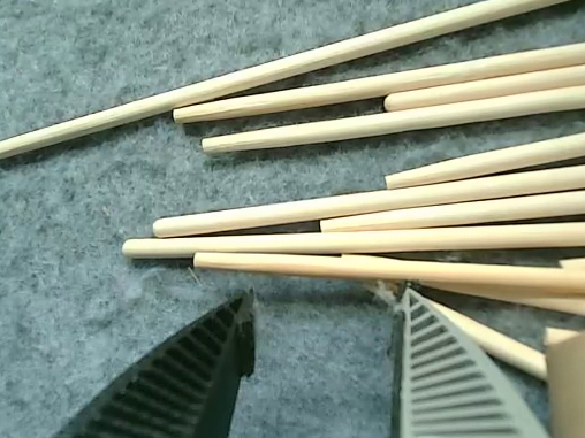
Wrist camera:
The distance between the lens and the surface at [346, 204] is 14 centimetres.
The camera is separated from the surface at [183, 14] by 16 centimetres.
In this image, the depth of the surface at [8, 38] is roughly 17 centimetres.
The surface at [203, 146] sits 15 centimetres from the camera.
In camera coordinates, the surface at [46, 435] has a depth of 15 centimetres.
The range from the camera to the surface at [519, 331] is 13 centimetres.
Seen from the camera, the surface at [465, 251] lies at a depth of 13 centimetres.
